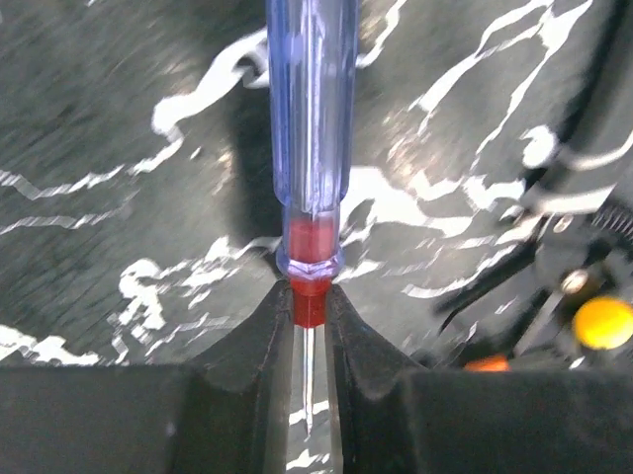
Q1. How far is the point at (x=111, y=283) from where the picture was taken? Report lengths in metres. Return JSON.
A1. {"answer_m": 0.151}

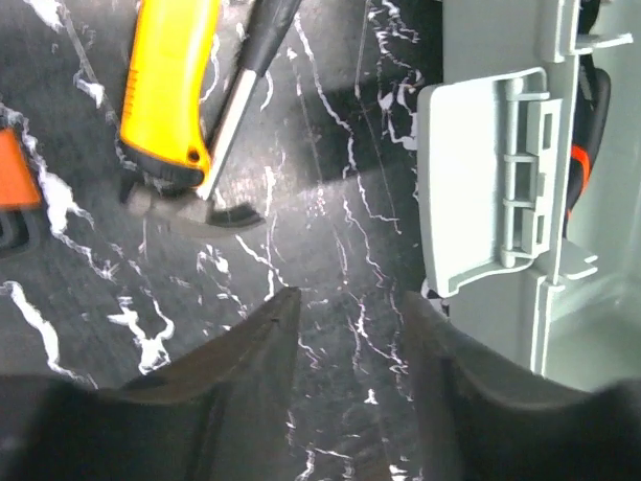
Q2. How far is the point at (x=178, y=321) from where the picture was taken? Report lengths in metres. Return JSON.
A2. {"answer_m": 0.261}

